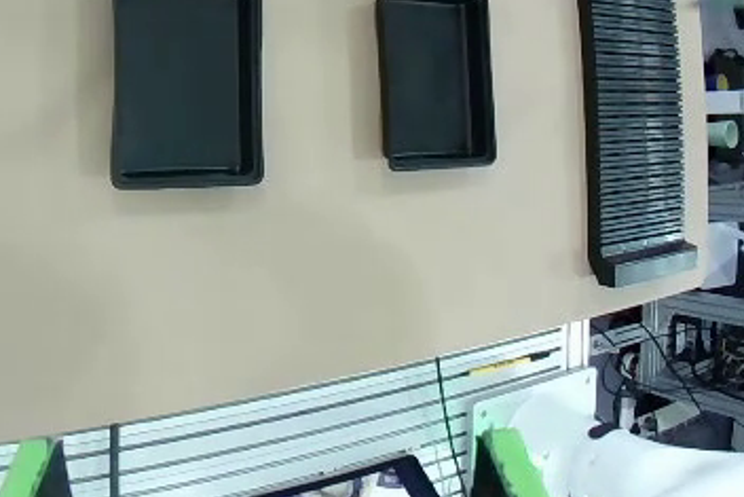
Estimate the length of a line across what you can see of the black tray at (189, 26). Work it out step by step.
Real size ~ 13.0 cm
Opposite edges: (115, 77), (258, 77)
Apparent size = 258 - 115 = 143 px
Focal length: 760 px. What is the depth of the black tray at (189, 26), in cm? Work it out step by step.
Depth = focal length * real size / apparent size = 760 * 13.0 / 143 = 69.1 cm
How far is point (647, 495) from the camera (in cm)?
81.1
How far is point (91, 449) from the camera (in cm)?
79.6
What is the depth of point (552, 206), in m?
0.871
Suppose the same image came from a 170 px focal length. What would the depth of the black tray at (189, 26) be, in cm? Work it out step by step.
Depth = focal length * real size / apparent size = 170 * 13.0 / 143 = 15.5 cm
